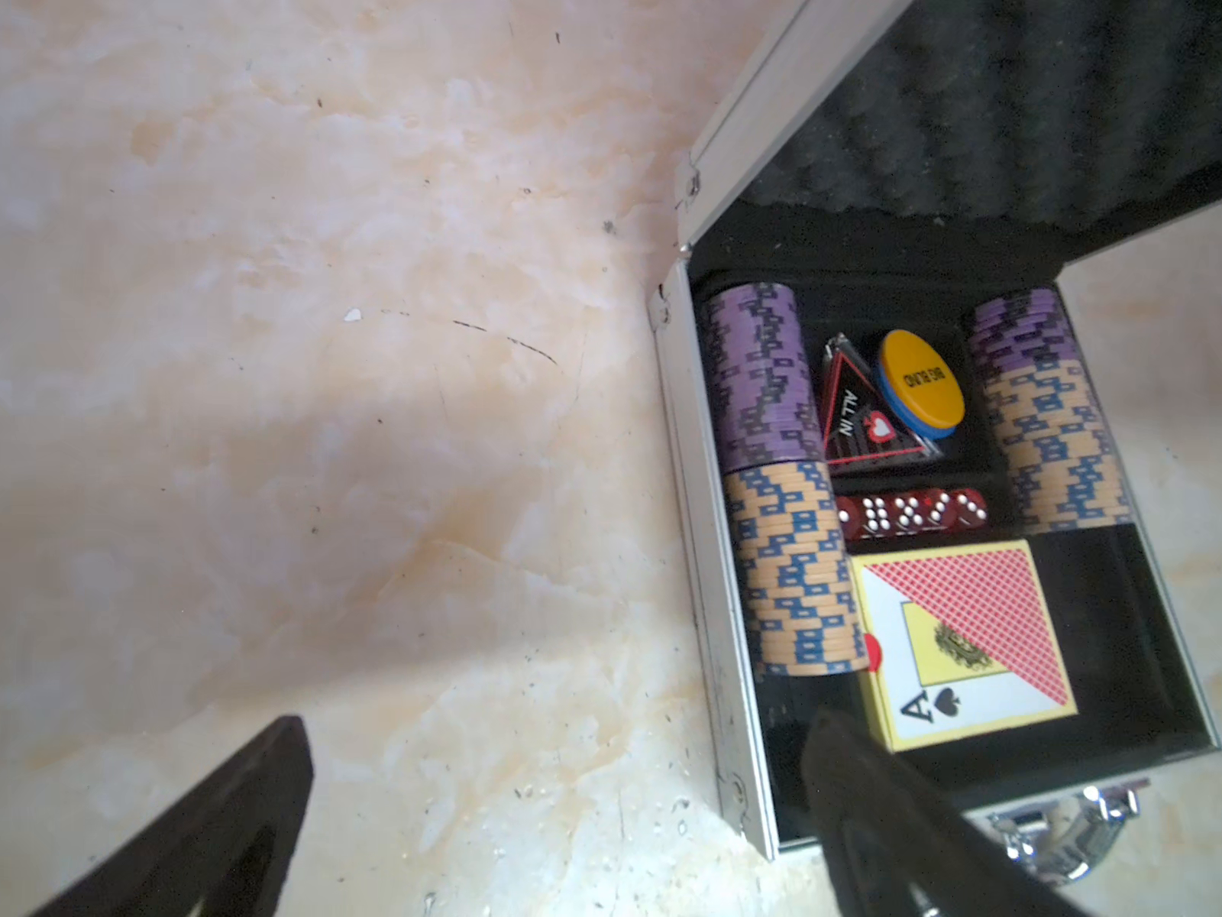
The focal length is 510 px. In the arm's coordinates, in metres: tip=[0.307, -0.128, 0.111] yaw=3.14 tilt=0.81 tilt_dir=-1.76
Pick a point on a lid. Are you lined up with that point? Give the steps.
Lid: pixel (1030, 128)
Spot straight below the gripper: (497, 692)
Error right in the image ≈ 0.165 m
Error up in the image ≈ 0.167 m
Image right, in the arm's axes = (cos(yaw), sin(yaw)) = (cos(3.14), sin(3.14)) = (-1.000, 0.002)
Image up, in the arm's axes = (-sin(yaw), cos(yaw)) = (-0.002, -1.000)
Move = error right · image right + error up · image up = 0.165 · (-1.000, 0.002) + 0.167 · (-0.002, -1.000) = (-0.165, -0.167) m
New position = tip + move = (0.307, -0.128) + (-0.165, -0.167) = (0.142, -0.295) m
Distance to move = √((-0.165)² + (-0.167)²) = 0.235 m
Lined up (within 0.02 m)? 0.235 ≥ 0.02, so no
